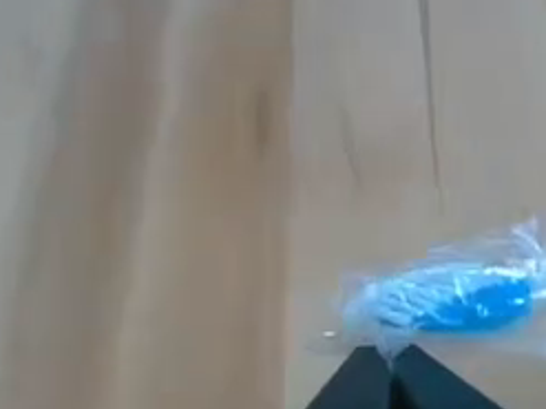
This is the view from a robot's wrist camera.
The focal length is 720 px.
how far away is point (321, 281) from the camera in this shot
Report lengths in meters. Format: JSON
Answer:
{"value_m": 0.20}
Which is farther out, point (65, 71) or point (162, 339)? Format: JSON
Answer:
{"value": "point (65, 71)"}
So how far away from us is point (76, 36) in this picture? Report lengths in meters. Format: JSON
Answer:
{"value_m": 0.27}
